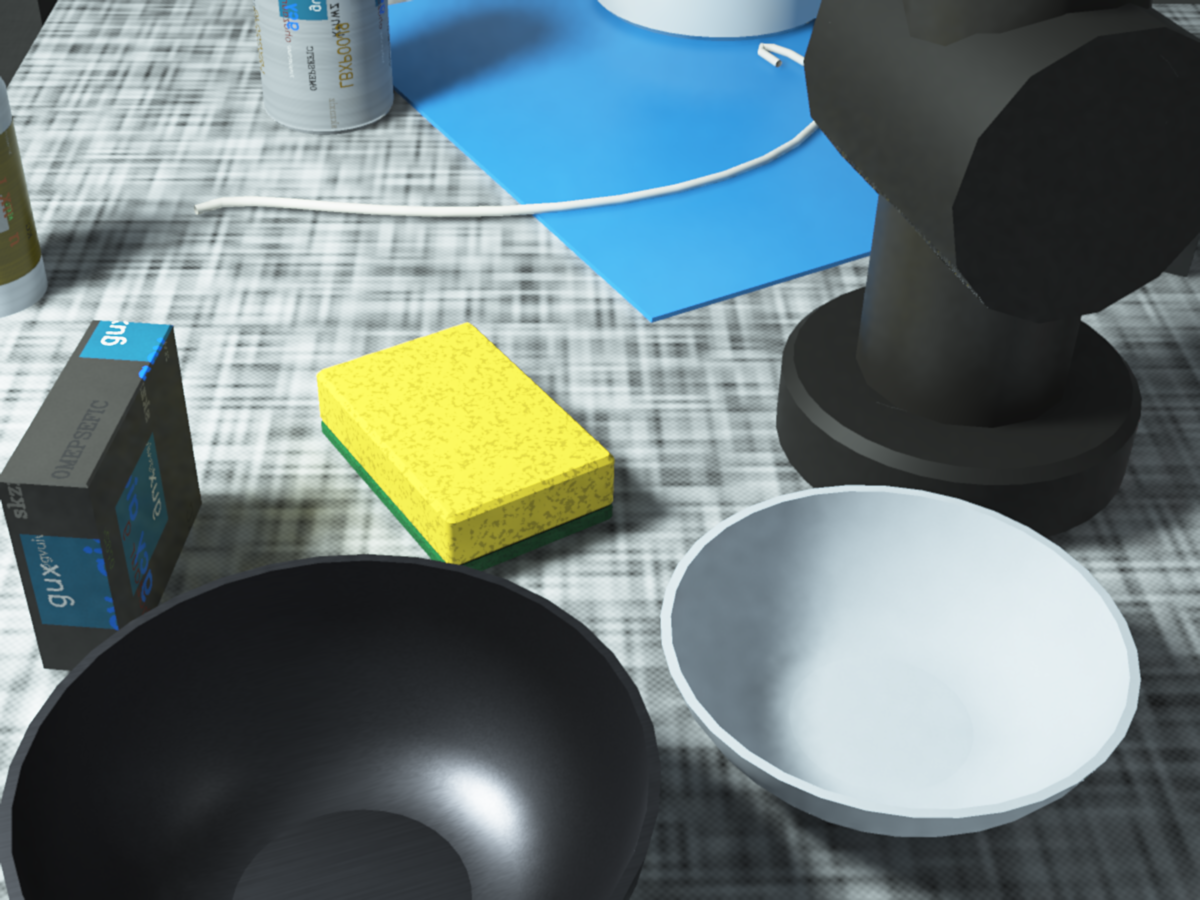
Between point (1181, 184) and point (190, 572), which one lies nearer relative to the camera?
point (1181, 184)

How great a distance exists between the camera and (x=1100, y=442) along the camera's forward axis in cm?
57.8

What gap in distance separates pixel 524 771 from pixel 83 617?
149 millimetres

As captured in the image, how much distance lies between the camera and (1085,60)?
1.577ft

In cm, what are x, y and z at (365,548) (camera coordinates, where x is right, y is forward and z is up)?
(-8.2, 57.8, -3.5)

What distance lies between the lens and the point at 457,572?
480 millimetres

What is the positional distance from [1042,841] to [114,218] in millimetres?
501

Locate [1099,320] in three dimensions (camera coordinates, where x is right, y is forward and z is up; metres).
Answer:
(0.215, 0.707, 0.056)

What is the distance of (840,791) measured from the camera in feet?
1.60

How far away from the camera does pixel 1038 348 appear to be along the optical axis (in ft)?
1.86

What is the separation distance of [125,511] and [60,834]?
0.12 m

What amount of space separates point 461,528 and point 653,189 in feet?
0.92

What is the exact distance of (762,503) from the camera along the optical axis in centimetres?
53.6

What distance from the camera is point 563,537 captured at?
58.3 cm

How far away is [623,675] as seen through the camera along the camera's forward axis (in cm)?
44.8

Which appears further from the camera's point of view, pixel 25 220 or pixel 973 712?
pixel 25 220

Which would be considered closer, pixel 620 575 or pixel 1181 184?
pixel 1181 184
